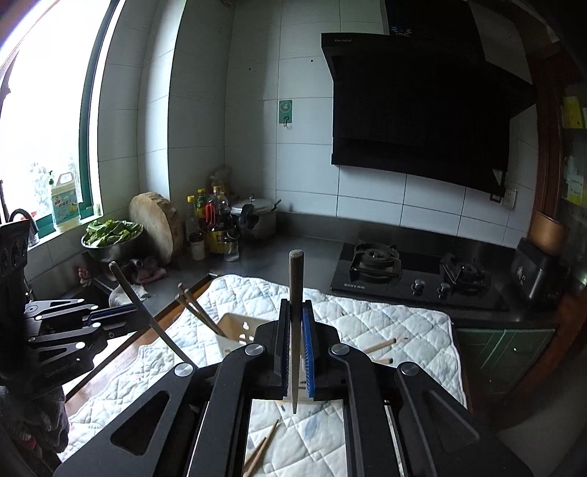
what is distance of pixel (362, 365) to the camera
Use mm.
Seen from the camera, pixel (362, 365) lies at a depth of 70 mm.
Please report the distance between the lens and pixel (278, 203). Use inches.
Pixel (278, 203) sits 44.6 in from the camera.
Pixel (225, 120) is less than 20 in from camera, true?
no
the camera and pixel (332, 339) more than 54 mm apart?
yes
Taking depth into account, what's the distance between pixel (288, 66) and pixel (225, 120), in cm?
Going straight from pixel (288, 66) to pixel (225, 120) covers 47.3 cm.
